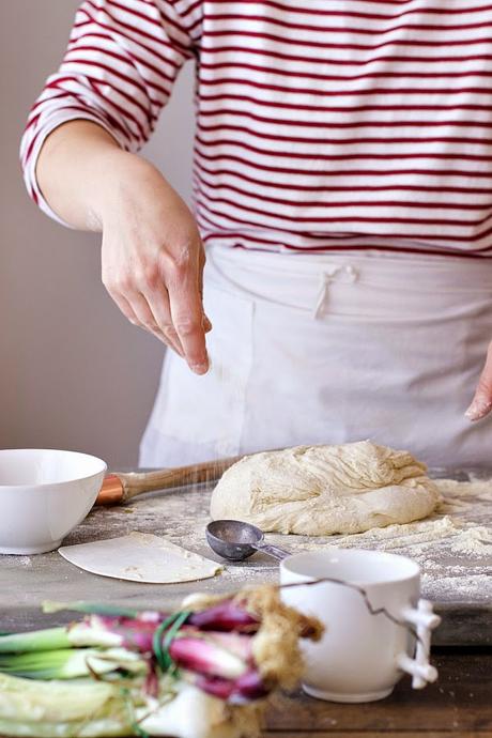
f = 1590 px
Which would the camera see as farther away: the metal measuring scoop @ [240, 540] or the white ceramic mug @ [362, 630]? The metal measuring scoop
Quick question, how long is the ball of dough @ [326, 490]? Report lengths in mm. Approx. 216 millimeters
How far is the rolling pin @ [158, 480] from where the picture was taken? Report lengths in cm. Approx. 164.8 centimeters
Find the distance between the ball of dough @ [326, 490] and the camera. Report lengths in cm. Approx. 154.2 centimeters
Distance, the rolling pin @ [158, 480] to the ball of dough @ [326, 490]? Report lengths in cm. Approx. 19.9 centimeters
